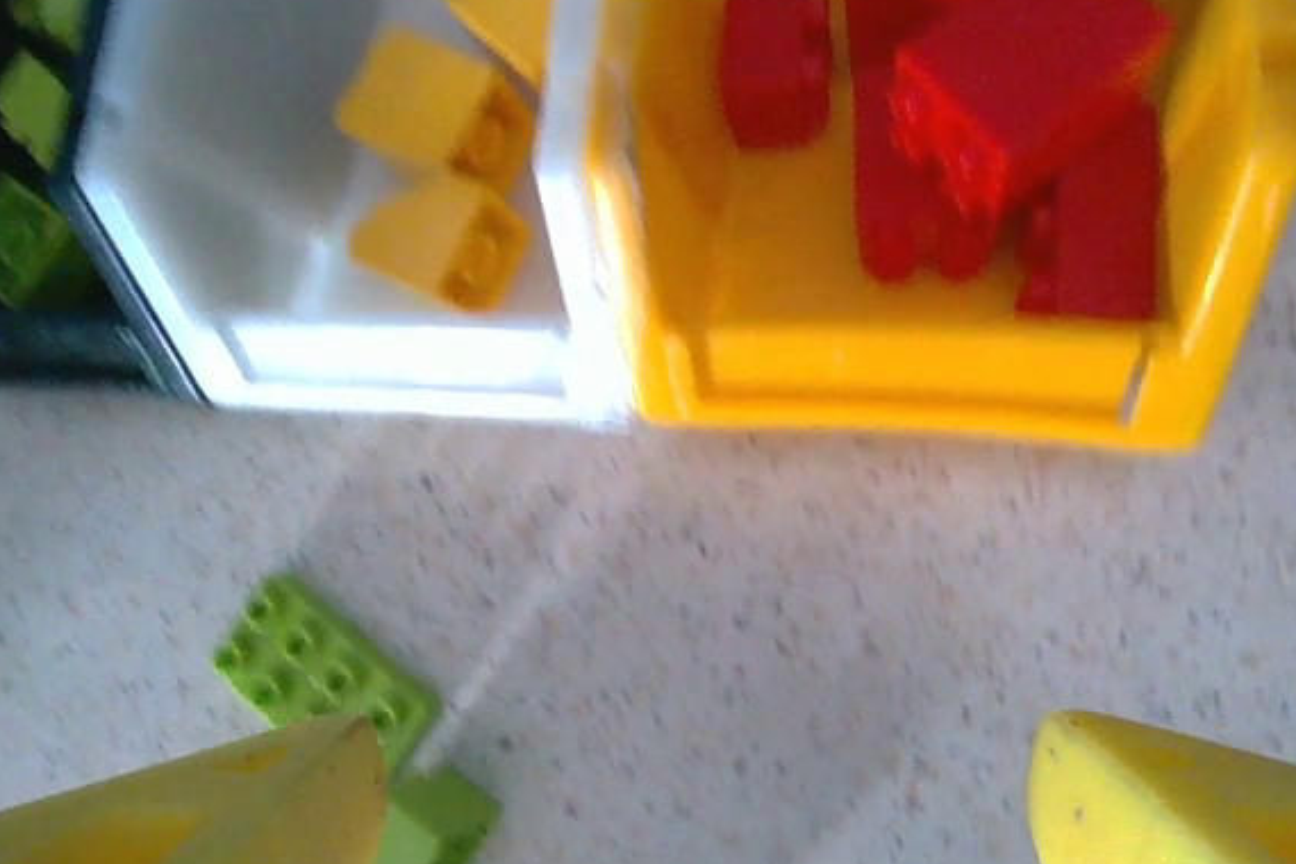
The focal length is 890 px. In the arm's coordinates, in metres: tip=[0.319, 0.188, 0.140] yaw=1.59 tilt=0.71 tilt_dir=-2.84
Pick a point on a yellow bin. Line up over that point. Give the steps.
Yellow bin: at (756, 319)
Where the gripper would land: (826, 682)
Error right in the image ≈ -0.008 m
Error up in the image ≈ 0.078 m
Image right, in the arm's axes = (cos(yaw), sin(yaw)) = (cos(1.59), sin(1.59)) = (-0.019, 1.000)
Image up, in the arm's axes = (-sin(yaw), cos(yaw)) = (-1.000, -0.019)
Move = error right · image right + error up · image up = -0.008 · (-0.019, 1.000) + 0.078 · (-1.000, -0.019) = (-0.078, -0.009) m
Goal = tip + move = (0.319, 0.188) + (-0.078, -0.009) = (0.241, 0.179) m
Distance to move = √((-0.078)² + (-0.009)²) = 0.079 m
Lined up to begin with (within 0.02 m)? 0.079 ≥ 0.02, so no
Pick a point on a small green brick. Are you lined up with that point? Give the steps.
Small green brick: at (294, 658)
Where the gripper would land: (826, 682)
Error right in the image ≈ -0.140 m
Error up in the image ≈ 0.006 m
Image right, in the arm's axes = (cos(yaw), sin(yaw)) = (cos(1.59), sin(1.59)) = (-0.019, 1.000)
Image up, in the arm's axes = (-sin(yaw), cos(yaw)) = (-1.000, -0.019)
Move = error right · image right + error up · image up = -0.140 · (-0.019, 1.000) + 0.006 · (-1.000, -0.019) = (-0.003, -0.140) m
Goal = tip + move = (0.319, 0.188) + (-0.003, -0.140) = (0.316, 0.048) m
Distance to move = √((-0.003)² + (-0.140)²) = 0.140 m
Lined up (within 0.02 m)? 0.140 ≥ 0.02, so no
